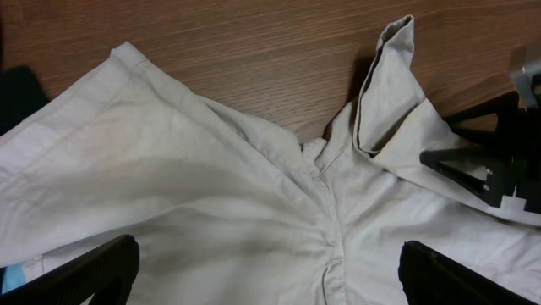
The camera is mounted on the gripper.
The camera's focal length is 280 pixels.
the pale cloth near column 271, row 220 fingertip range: 18.9 cm.
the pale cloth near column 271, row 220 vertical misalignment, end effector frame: Down: 11.3 cm.
